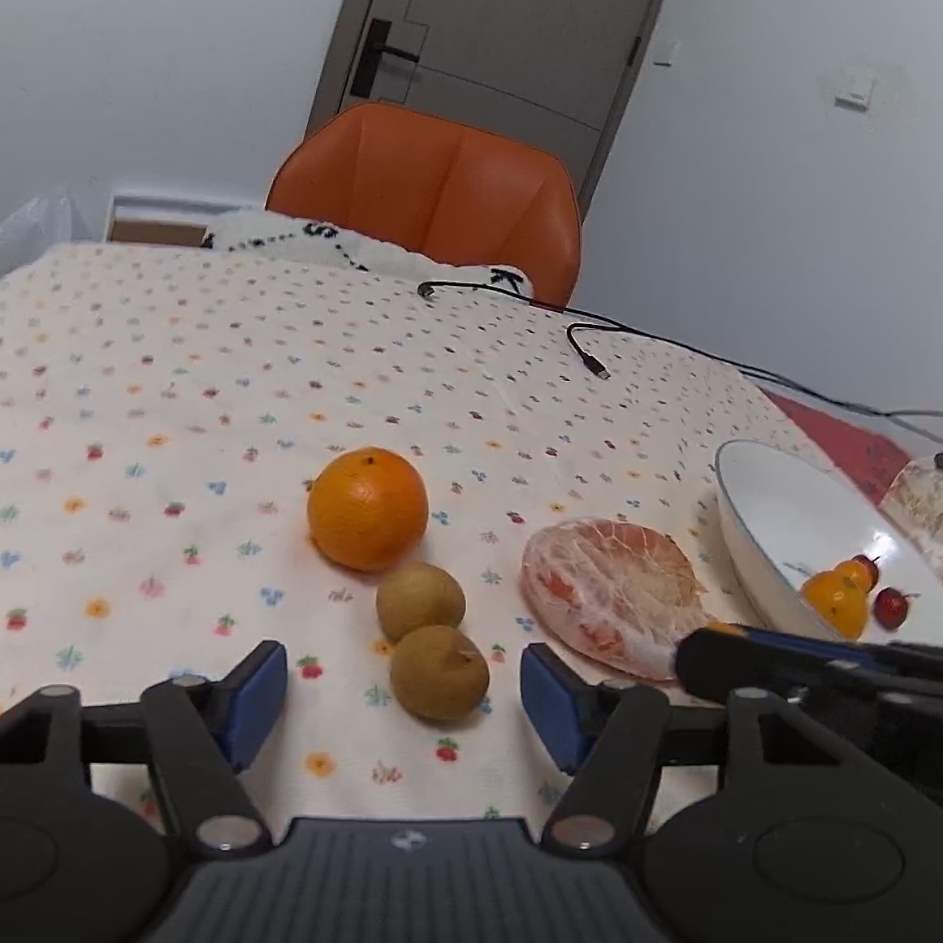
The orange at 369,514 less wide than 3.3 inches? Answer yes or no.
yes
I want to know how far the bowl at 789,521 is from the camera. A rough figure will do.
Estimated at 13 inches.
